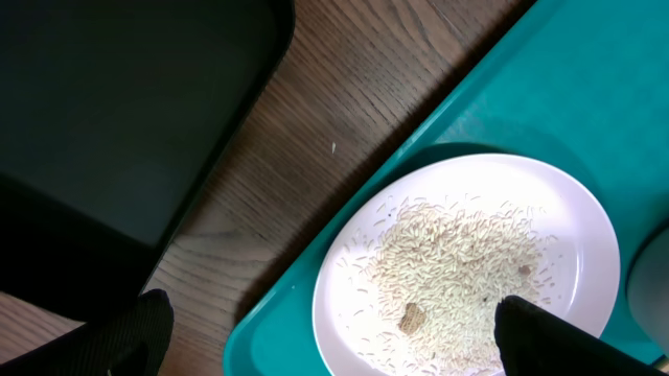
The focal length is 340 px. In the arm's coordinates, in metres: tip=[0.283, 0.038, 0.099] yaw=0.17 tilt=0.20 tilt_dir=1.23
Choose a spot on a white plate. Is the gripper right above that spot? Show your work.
White plate: pixel (498, 178)
Where the gripper would land: (316, 194)
Offset right in the picture ≈ 0.103 m
Offset up in the picture ≈ 0.011 m
Picture right, in the arm's axes = (cos(yaw), sin(yaw)) = (cos(0.17), sin(0.17)) = (0.986, 0.169)
Picture up, in the arm's axes = (-sin(yaw), cos(yaw)) = (-0.169, 0.986)
Move = offset right × picture right + offset up × picture up = 0.103 × (0.986, 0.169) + 0.011 × (-0.169, 0.986) = (0.100, 0.028) m
Goal = tip + move = (0.283, 0.038) + (0.100, 0.028) = (0.383, 0.066) m
Length of the move = √(0.100² + 0.028²) = 0.104 m
Lined up (within 0.02 m)? 0.104 ≥ 0.02, so no
